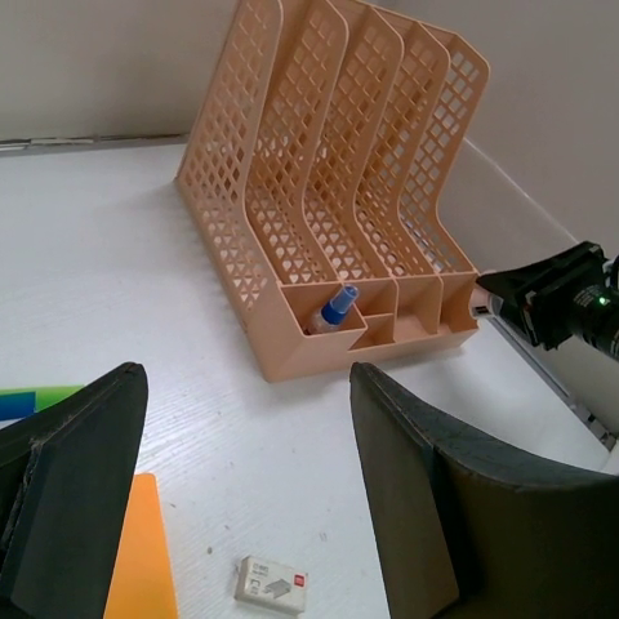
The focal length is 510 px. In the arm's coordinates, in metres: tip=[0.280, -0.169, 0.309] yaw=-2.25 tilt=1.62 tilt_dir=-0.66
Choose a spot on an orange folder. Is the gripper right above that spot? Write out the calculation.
Orange folder: at (141, 593)
Going straight down, the gripper lands at: (101, 603)
Gap right in the picture ≈ 0.022 m
Gap up in the picture ≈ 0.001 m
Picture right, in the arm's axes = (cos(yaw), sin(yaw)) = (cos(-2.25), sin(-2.25)) = (-0.628, -0.778)
Picture up, in the arm's axes = (-sin(yaw), cos(yaw)) = (0.778, -0.628)
Move = gap right × picture right + gap up × picture up = 0.022 × (-0.628, -0.778) + 0.001 × (0.778, -0.628) = (-0.013, -0.018) m
New position = tip + move = (0.280, -0.169) + (-0.013, -0.018) = (0.267, -0.187) m
Length of the move = √((-0.013)² + (-0.018)²) = 0.022 m
Lined up (within 0.02 m)? 0.022 ≥ 0.02, so no
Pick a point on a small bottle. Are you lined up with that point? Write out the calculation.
Small bottle: at (328, 319)
Going straight down, the gripper lands at: (101, 603)
Gap right in the picture ≈ 0.152 m
Gap up in the picture ≈ 0.241 m
Picture right, in the arm's axes = (cos(yaw), sin(yaw)) = (cos(-2.25), sin(-2.25)) = (-0.628, -0.778)
Picture up, in the arm's axes = (-sin(yaw), cos(yaw)) = (0.778, -0.628)
Move = gap right × picture right + gap up × picture up = 0.152 × (-0.628, -0.778) + 0.241 × (0.778, -0.628) = (0.092, -0.270) m
New position = tip + move = (0.280, -0.169) + (0.092, -0.270) = (0.372, -0.439) m
Length of the move = √(0.092² + (-0.270)²) = 0.285 m
Lined up (within 0.02 m)? 0.285 ≥ 0.02, so no
